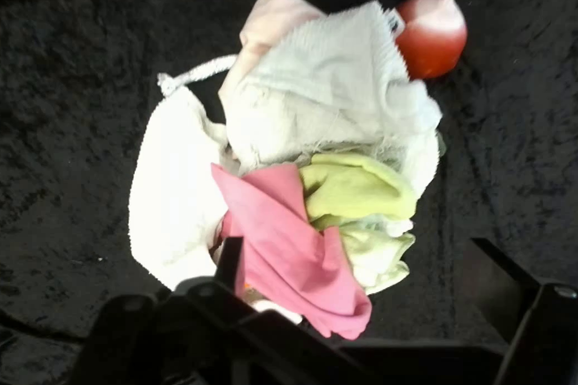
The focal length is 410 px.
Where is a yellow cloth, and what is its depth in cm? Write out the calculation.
Position in the image: (356, 189)
Opposite edges: (339, 231), (405, 180)
Size in pixels = √((405 − 339)² + (231 − 180)²) = 83 px
Physical size ≈ 7.4 cm
Depth = focal length × physical size ÷ size in pixels = 410 × 7.4 ÷ 83 = 36.6 cm
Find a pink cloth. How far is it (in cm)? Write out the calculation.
Position in the image: (297, 269)
Opposite edges: (249, 173), (331, 331)
Size in pixels = √((331 − 249)² + (331 − 173)²) = 178 px
Physical size ≈ 15.8 cm
Depth = focal length × physical size ÷ size in pixels = 410 × 15.8 ÷ 178 = 36.4 cm
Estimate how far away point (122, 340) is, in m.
0.094
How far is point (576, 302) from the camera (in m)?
0.111
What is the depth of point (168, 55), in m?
0.436
